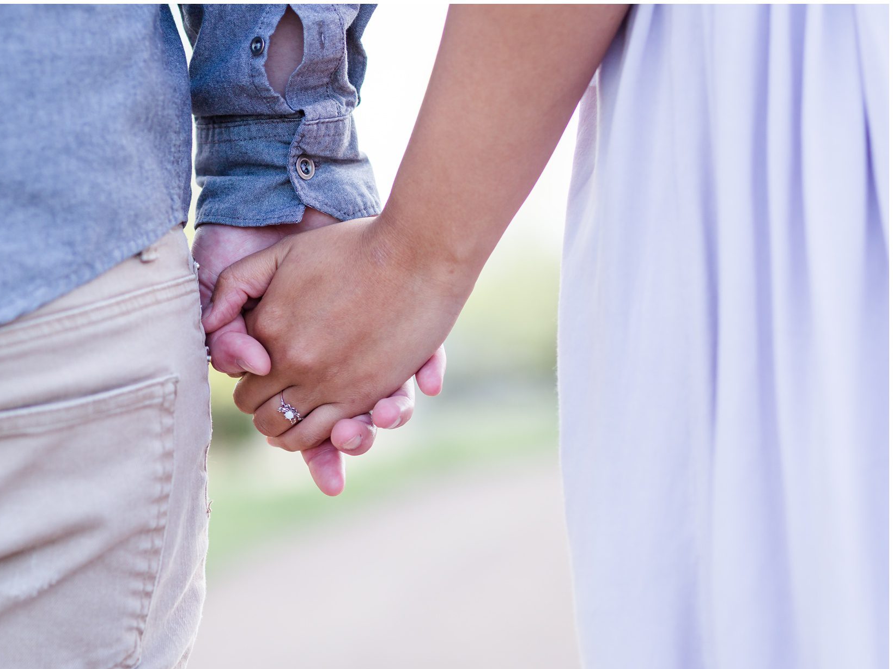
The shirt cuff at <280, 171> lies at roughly 66.6 cm from the camera.
